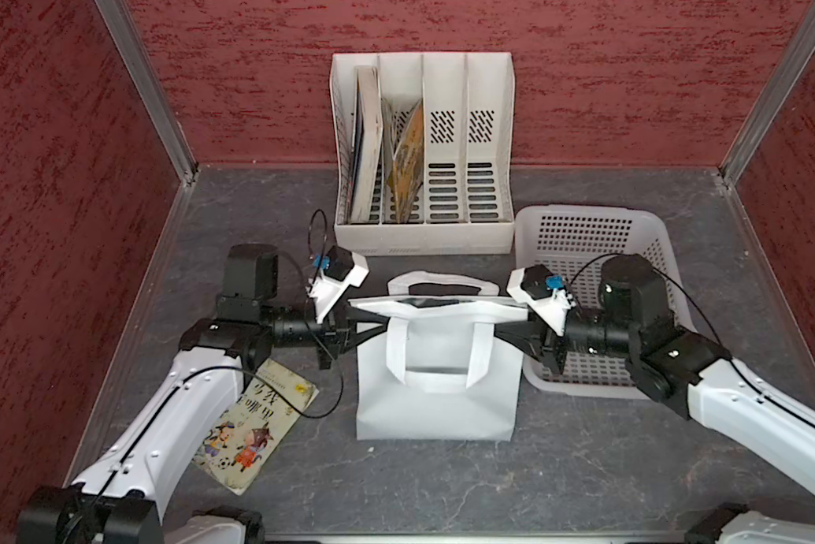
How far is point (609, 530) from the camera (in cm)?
79.6
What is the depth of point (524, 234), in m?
1.011
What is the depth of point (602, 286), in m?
0.644
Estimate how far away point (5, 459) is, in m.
0.754
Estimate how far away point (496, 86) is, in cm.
108.4
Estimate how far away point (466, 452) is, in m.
0.856
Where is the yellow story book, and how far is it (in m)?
(404, 130), 0.967 m
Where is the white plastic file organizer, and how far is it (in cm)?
(416, 139), 104.1 cm
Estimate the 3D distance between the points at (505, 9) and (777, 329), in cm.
73.9
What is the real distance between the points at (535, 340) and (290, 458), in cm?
42.8
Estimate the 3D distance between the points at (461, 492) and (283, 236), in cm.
57.7
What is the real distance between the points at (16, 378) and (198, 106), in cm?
59.2
